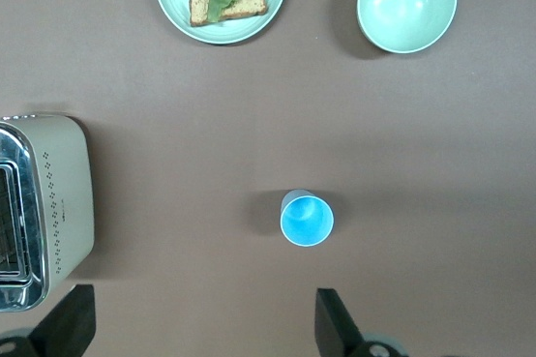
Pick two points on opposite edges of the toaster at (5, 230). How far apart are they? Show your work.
True size ≈ 25.7 cm
Opposite edges: (5, 117), (5, 311)
Size in pixels = 311 − 117 = 194 px
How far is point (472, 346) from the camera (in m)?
0.661
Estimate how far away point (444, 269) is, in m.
0.638
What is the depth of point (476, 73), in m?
0.577
